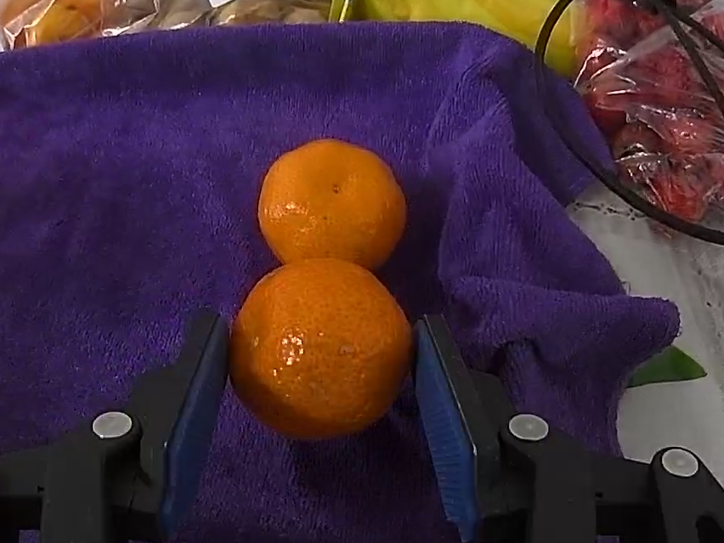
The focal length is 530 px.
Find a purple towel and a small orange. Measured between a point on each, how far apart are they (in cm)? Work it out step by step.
Purple towel: at (109, 166), depth ≈ 21.7 cm
Small orange: at (321, 346), depth ≈ 10.3 cm
Difference in the image plane ≈ 10.2 cm
Depth difference = 21.7 - 10.3 = 11.4 cm
Distance = √(difference in the image plane² + depth difference²) = √(10.2² + 11.4²) = 15.3 cm
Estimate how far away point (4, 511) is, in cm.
6.1
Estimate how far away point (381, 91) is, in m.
0.212
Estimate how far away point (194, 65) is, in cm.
22.8
